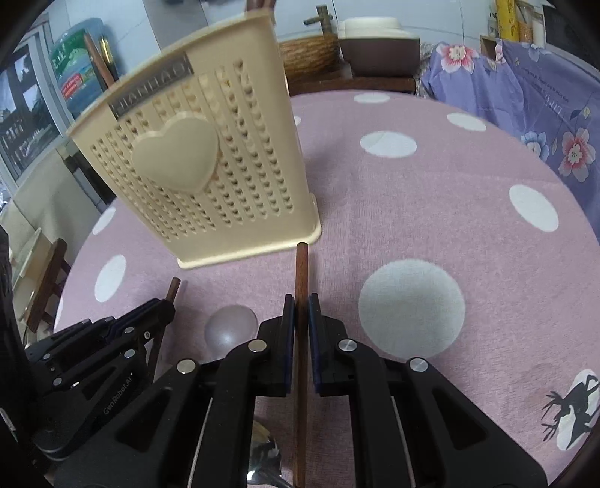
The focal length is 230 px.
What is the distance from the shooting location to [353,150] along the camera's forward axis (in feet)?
0.821

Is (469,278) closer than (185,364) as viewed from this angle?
No

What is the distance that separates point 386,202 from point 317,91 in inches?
21.25

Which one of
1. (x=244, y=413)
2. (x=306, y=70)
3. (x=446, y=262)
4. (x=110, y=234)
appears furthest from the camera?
(x=306, y=70)

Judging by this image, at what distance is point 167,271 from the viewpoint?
0.638 feet

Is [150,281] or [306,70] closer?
[150,281]

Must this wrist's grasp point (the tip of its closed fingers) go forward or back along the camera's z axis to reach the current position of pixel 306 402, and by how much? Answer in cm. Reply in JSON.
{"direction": "back", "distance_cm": 3.0}

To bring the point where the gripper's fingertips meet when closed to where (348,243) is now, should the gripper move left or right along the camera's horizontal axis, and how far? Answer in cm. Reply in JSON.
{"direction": "right", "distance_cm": 3.5}

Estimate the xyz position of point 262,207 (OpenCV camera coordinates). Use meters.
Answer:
(-0.025, -0.023, 0.148)

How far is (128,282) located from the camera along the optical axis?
199 mm

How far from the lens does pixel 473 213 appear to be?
0.516ft

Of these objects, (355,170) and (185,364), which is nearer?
(185,364)

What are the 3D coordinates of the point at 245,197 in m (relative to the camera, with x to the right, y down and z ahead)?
(-0.034, -0.028, 0.140)

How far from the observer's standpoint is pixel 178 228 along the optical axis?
15.6 centimetres

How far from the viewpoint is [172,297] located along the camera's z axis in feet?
0.525

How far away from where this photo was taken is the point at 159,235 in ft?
0.522

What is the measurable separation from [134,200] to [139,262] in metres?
0.121

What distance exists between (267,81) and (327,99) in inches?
15.30

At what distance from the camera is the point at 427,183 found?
19.1 centimetres

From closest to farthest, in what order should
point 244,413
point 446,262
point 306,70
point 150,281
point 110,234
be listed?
point 244,413
point 446,262
point 150,281
point 110,234
point 306,70

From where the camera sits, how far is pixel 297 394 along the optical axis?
0.333 feet

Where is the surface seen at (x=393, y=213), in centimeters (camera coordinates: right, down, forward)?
(7.6, -2.4, 17.8)

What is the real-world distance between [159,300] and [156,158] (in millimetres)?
99

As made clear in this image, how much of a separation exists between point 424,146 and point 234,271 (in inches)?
9.83

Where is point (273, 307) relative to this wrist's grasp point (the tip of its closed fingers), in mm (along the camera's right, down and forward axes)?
(-19, 7, 20)

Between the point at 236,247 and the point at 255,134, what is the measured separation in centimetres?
9.6

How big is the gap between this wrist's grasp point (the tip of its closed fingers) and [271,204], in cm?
6.6
